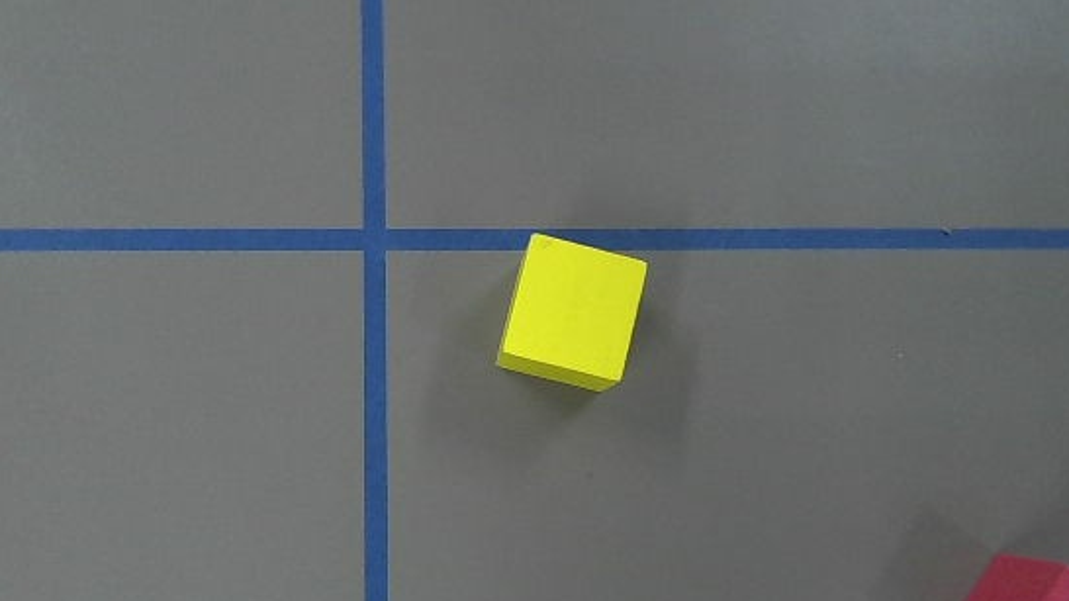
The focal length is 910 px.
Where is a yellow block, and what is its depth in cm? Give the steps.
Pixel: (574, 298)
Opposite edges: (514, 298), (634, 328)
Apparent size = sqrt((634 - 514)^2 + (328 - 298)^2) = 124 px
Physical size ≈ 4.9 cm
Depth = focal length * physical size / apparent size = 910 * 4.9 / 124 = 36.0 cm
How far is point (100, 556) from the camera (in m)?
0.391
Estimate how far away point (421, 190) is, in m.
0.413
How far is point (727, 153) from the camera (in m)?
0.425
